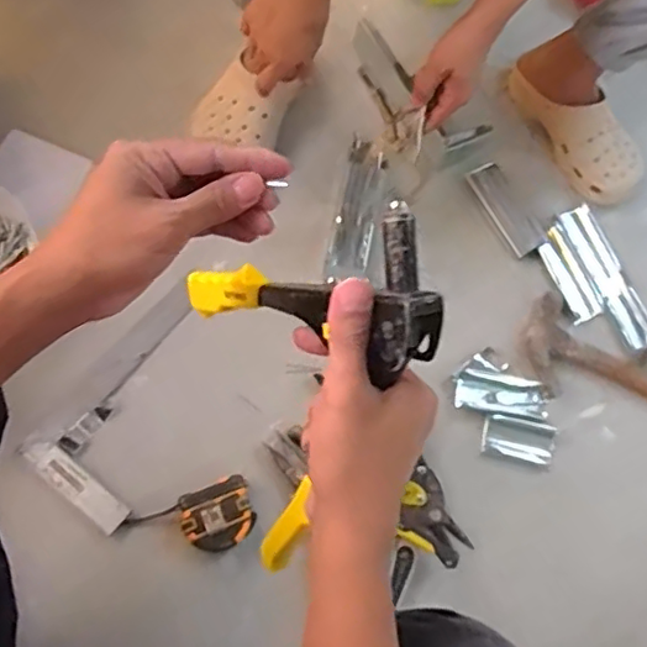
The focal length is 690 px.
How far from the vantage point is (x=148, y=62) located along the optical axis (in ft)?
3.339

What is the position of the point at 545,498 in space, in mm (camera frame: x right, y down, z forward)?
(270, 213, 860)

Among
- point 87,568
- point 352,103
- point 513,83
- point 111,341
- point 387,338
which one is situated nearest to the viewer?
point 387,338

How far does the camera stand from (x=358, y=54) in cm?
93.9

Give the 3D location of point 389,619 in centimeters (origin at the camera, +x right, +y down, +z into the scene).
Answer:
(3.3, 14.7, 35.1)

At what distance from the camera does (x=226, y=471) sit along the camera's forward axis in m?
0.786

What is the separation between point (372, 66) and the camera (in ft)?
3.112

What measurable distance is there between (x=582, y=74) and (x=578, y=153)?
0.345 feet

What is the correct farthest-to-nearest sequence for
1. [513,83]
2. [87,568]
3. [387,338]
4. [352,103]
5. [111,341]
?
[513,83] → [352,103] → [111,341] → [87,568] → [387,338]

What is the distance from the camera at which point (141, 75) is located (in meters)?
1.019

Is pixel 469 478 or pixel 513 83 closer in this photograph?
pixel 469 478

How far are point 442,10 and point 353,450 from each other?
0.865 m

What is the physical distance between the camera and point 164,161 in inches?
14.98

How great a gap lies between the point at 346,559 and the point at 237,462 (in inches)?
17.65

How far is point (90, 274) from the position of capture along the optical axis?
0.365 metres

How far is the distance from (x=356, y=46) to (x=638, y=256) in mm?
482

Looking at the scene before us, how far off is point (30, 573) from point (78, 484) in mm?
97

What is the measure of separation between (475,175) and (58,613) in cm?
73.6

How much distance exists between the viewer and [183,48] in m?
1.020

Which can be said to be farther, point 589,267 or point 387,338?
point 589,267

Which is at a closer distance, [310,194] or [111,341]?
[111,341]

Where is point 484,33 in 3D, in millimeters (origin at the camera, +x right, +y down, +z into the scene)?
(180, -324, 769)

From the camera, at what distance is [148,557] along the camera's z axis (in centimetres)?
74.0
